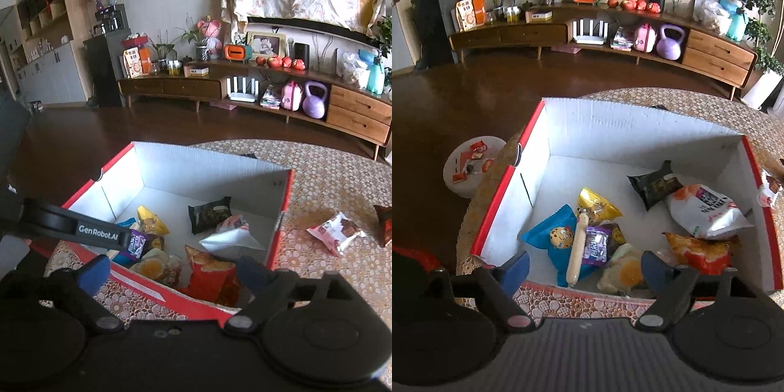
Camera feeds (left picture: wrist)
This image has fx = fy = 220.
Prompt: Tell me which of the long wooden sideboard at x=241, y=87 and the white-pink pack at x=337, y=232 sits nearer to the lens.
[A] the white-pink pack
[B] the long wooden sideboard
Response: A

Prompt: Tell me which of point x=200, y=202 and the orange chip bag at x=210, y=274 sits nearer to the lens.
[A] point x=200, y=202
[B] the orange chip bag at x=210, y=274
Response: B

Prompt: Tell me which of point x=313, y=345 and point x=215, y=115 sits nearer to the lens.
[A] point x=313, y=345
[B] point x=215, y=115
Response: A

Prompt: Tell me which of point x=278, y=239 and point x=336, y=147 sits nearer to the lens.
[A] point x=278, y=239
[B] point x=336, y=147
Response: A

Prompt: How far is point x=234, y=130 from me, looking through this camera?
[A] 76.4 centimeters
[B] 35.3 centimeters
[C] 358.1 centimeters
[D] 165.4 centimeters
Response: D

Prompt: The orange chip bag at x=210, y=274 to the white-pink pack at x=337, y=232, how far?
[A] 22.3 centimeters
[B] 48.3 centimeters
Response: A

